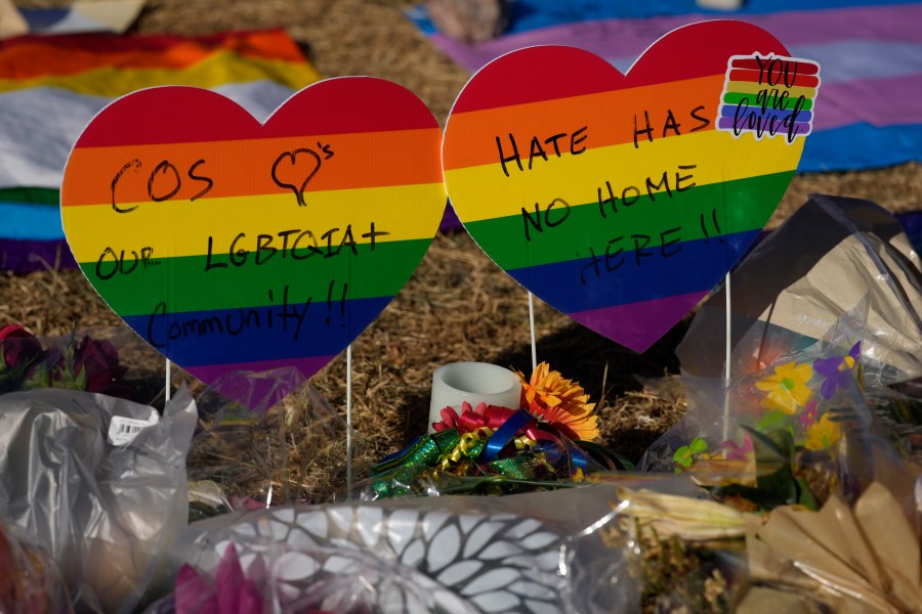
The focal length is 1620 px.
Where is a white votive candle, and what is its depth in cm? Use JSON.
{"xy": [472, 388], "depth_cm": 152.4}
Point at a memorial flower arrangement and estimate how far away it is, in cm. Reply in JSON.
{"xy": [504, 444], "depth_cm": 140.9}
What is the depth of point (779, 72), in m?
1.550
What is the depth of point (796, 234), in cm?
170.7
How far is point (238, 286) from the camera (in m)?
1.430
